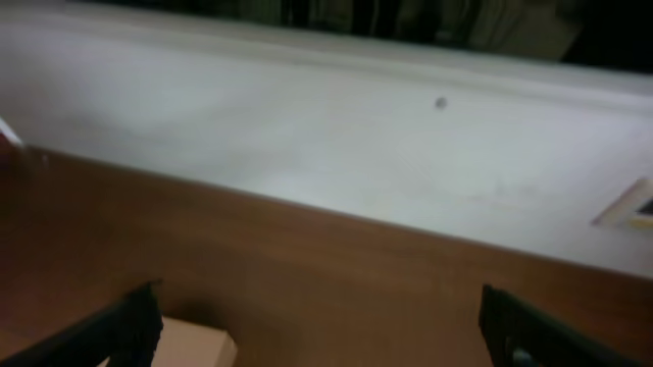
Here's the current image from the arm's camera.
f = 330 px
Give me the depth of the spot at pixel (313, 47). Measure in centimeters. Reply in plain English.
The distance from the camera to the spot at pixel (313, 47) is 51.9 cm.
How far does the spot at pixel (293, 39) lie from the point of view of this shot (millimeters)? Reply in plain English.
The estimated depth of the spot at pixel (293, 39) from the camera is 527 mm.
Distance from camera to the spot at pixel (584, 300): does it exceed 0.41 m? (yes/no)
Yes
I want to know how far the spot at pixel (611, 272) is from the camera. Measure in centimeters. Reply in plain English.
From where the picture was taken, the spot at pixel (611, 272) is about 70.1 cm away.
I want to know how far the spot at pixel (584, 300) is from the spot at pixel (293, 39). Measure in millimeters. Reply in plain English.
The Euclidean distance from the spot at pixel (584, 300) to the spot at pixel (293, 39) measures 749 mm.
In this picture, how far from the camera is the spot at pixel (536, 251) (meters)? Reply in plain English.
The distance from the camera to the spot at pixel (536, 251) is 0.720 m.
